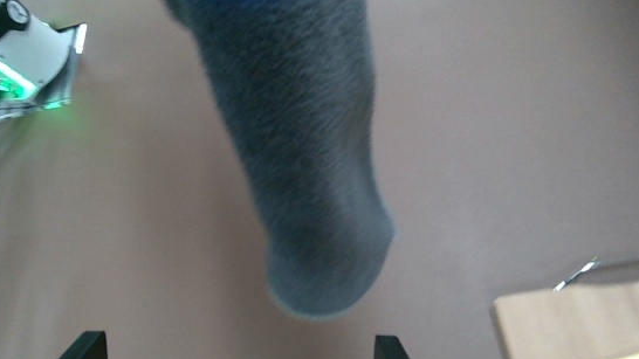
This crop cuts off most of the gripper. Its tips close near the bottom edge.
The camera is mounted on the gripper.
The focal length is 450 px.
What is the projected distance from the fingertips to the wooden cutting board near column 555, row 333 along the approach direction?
25.0 cm
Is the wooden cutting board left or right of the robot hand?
right
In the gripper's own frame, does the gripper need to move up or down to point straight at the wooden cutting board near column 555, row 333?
down
